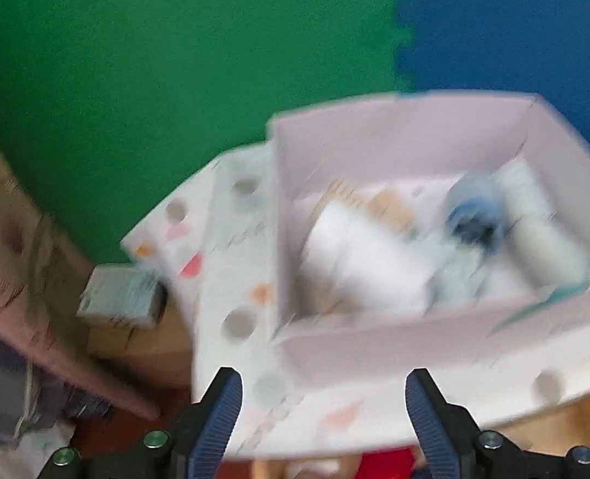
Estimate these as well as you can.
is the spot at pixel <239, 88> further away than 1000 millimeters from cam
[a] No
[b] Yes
a
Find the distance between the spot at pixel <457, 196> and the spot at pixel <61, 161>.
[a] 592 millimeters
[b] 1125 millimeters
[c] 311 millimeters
a
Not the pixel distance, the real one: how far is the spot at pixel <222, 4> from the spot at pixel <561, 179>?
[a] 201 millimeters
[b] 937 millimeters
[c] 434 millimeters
c
